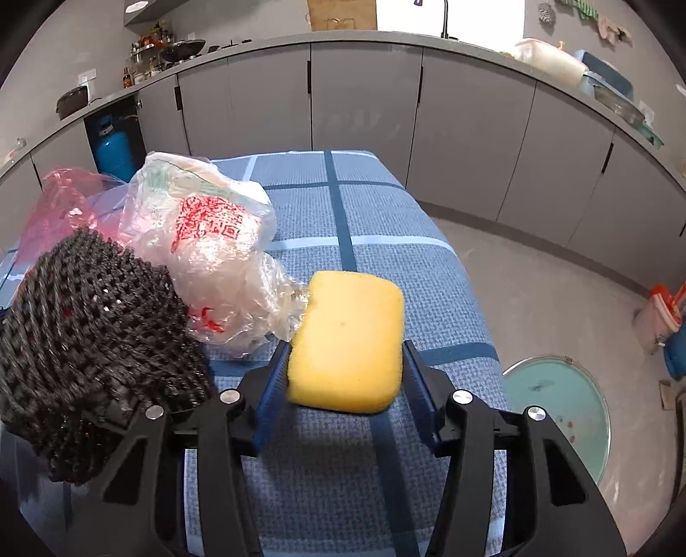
| camera depth of the yellow sponge at <352, 334> | 12 cm |
| pixel <210, 127> camera range | 108 cm |
| sensor-to-pixel <410, 492> distance | 9 cm |
| pixel <225, 379> distance to camera | 13 cm |
| estimated depth of pixel <239, 103> | 95 cm |
| depth of pixel <197, 253> | 11 cm |
| camera range to pixel <263, 481> | 9 cm |
